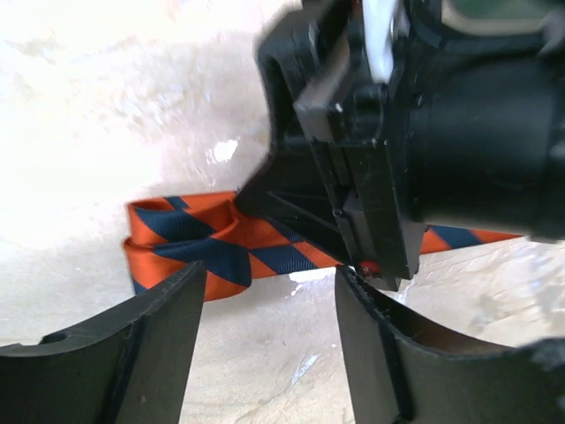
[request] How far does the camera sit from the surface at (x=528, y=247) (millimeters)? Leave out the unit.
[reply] 244
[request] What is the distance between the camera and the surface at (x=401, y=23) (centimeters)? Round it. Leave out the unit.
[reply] 8
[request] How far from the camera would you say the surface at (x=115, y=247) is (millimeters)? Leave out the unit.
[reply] 193
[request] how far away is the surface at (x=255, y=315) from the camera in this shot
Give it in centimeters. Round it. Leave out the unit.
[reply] 21
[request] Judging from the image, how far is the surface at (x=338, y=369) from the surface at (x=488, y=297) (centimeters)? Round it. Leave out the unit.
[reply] 12
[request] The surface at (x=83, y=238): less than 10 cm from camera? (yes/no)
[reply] no
